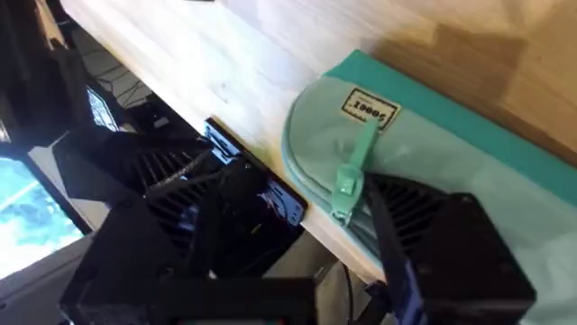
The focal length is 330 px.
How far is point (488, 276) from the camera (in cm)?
11.0
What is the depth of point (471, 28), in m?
0.189
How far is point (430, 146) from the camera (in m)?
0.206
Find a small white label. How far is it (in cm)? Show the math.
Pixel: (365, 106)
Edges: (348, 98), (393, 119)
Span in pixels = sqrt((393 - 348)**2 + (119 - 98)**2) = 50 px
Real span ~ 3.2 cm
Depth = focal length * real span / span in pixels = 330 * 3.2 / 50 = 21.1 cm
